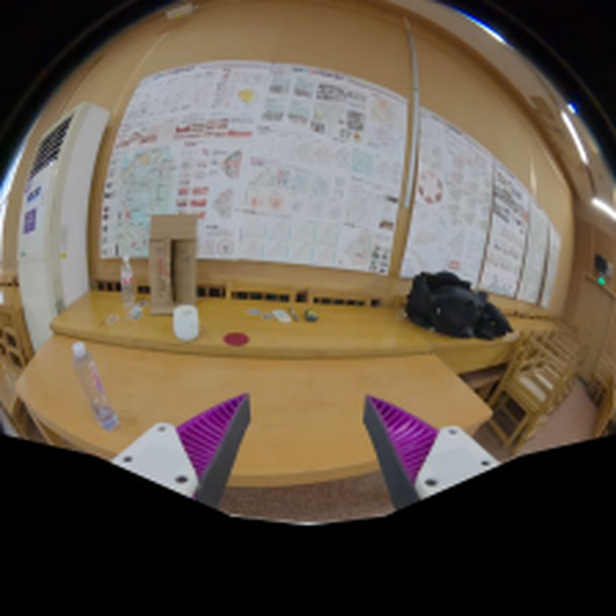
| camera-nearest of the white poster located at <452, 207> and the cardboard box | The cardboard box |
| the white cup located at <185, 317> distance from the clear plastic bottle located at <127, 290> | 44.8 centimeters |
